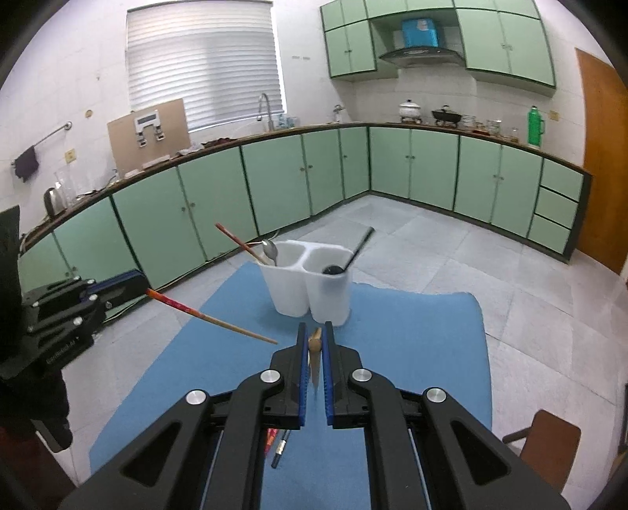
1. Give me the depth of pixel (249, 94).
roughly 170.8 cm
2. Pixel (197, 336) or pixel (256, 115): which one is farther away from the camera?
pixel (256, 115)
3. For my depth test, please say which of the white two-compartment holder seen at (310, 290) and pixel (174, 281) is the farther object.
pixel (174, 281)
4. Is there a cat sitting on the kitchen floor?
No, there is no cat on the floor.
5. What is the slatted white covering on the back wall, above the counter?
It is a window blind.
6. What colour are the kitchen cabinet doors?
Light green
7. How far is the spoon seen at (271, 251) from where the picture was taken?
roughly 41.0 cm
